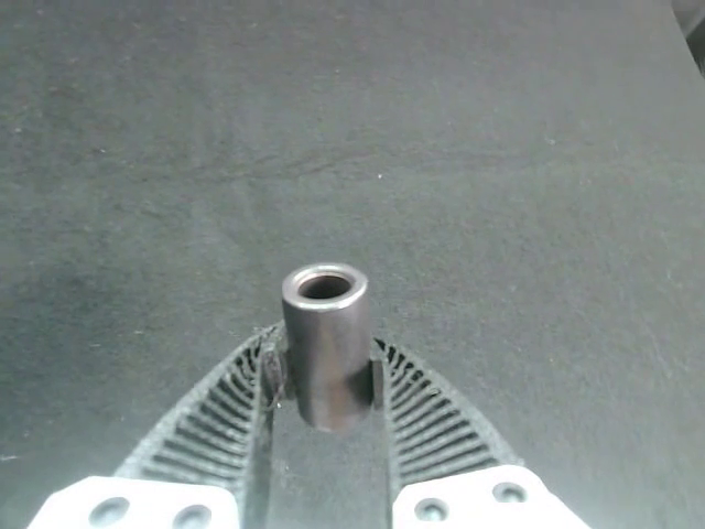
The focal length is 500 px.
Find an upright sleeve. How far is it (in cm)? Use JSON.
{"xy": [325, 330], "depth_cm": 11.1}
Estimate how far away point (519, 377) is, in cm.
26.0
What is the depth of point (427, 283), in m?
0.26
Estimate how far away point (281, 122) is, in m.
0.26
